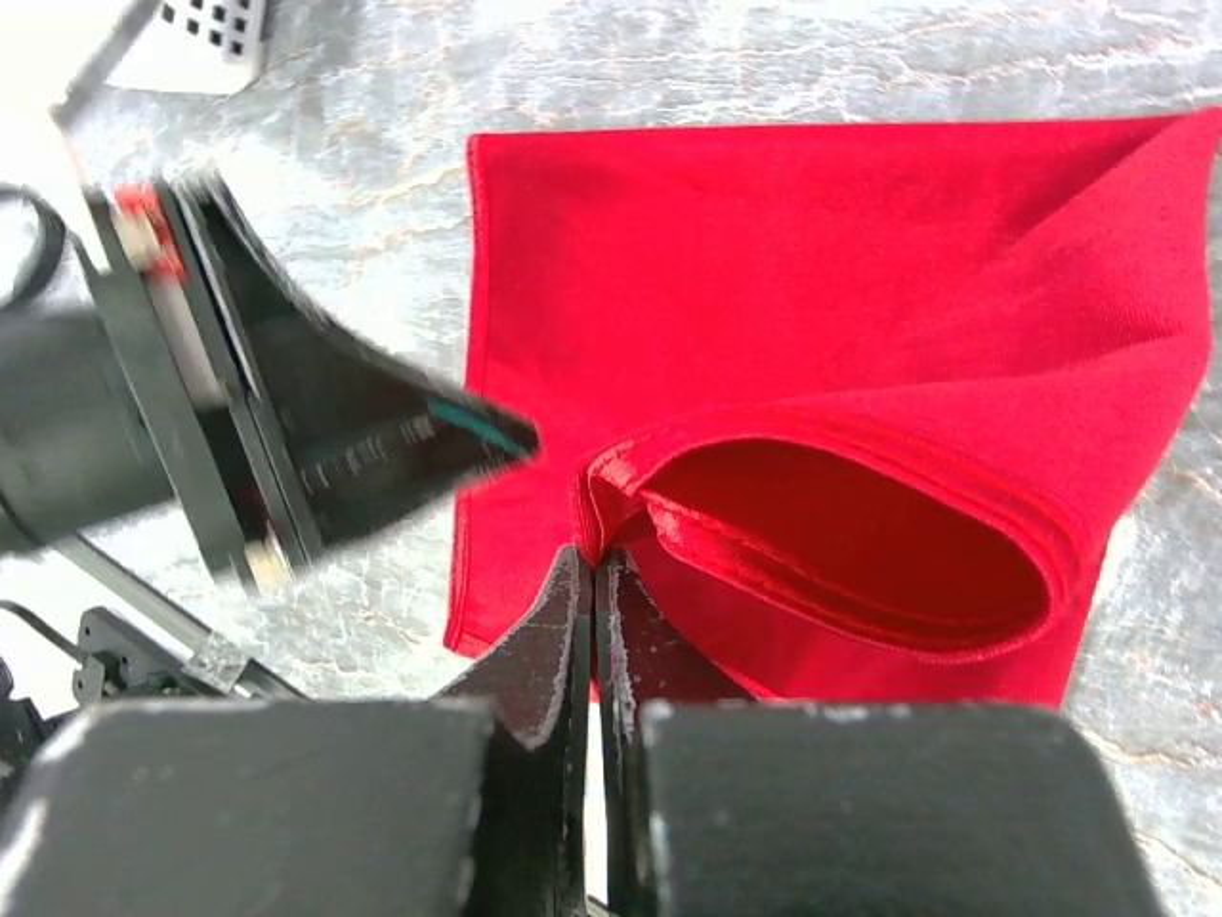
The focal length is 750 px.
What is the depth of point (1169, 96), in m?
0.215
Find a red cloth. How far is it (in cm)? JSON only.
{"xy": [863, 373], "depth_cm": 25.5}
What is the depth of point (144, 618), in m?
0.463
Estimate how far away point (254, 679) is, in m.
0.422
